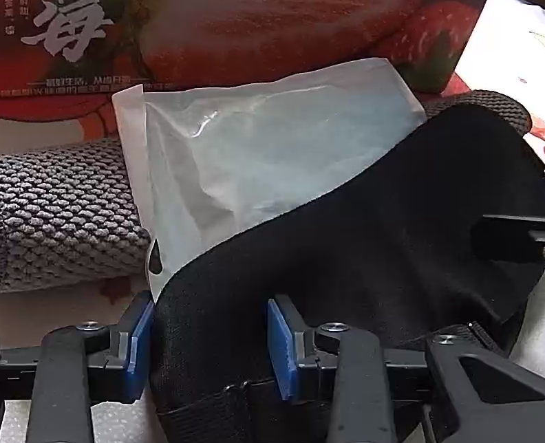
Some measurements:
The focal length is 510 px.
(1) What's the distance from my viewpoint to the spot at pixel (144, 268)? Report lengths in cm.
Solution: 16.0
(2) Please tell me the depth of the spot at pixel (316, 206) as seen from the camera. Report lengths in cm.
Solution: 18.4
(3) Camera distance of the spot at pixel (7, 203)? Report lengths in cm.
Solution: 13.4
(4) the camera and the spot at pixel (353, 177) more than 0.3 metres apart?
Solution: No
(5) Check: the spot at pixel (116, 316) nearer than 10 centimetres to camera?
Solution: No
